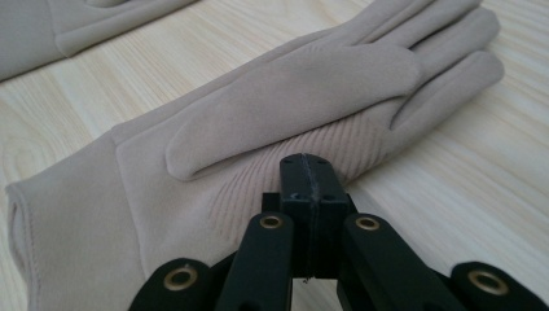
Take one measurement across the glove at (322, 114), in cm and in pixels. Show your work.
Physical size: about 21.7 cm
Edge pixels: (21, 267), (496, 26)
Apparent size = sqrt((496 - 21)^2 + (267 - 26)^2) = 533 px
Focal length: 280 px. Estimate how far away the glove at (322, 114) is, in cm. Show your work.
Distance = focal length * physical size / apparent size = 280 * 21.7 / 533 = 11.4 cm
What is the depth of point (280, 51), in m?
0.150
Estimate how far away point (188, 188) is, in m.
0.107
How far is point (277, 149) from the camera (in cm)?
10.7
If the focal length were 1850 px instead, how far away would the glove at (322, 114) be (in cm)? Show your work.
Distance = focal length * physical size / apparent size = 1850 * 21.7 / 533 = 75.3 cm
